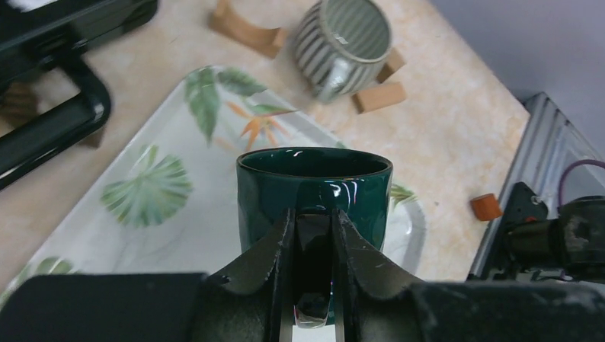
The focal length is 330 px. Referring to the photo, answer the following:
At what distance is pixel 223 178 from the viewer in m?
0.311

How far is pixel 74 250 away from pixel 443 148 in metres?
0.423

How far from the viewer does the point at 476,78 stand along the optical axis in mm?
516

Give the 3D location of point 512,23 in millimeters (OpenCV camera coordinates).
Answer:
(349, -244, 532)

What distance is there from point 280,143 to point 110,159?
6.05 inches

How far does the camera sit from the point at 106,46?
1.009 ft

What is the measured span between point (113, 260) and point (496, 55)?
65.8cm

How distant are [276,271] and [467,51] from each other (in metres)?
0.565

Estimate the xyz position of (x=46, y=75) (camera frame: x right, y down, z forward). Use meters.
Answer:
(-0.207, -0.077, 0.272)

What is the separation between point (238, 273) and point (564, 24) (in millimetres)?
643

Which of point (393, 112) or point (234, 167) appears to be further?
point (393, 112)

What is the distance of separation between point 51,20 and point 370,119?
12.42 inches

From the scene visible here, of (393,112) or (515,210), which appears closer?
(393,112)

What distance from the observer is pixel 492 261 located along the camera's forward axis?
413 mm

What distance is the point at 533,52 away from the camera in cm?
54.6

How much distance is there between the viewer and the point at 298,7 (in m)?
0.410

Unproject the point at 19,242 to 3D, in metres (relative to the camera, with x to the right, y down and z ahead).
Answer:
(-0.207, 0.053, 0.245)

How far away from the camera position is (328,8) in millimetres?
344

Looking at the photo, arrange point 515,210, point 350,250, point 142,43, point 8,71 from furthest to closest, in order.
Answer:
1. point 515,210
2. point 142,43
3. point 8,71
4. point 350,250

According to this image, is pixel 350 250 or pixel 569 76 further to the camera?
pixel 569 76

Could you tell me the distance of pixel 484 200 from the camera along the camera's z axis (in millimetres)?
416

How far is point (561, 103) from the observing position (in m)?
0.579

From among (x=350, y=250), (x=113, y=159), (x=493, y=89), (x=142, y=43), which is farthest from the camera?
(x=493, y=89)
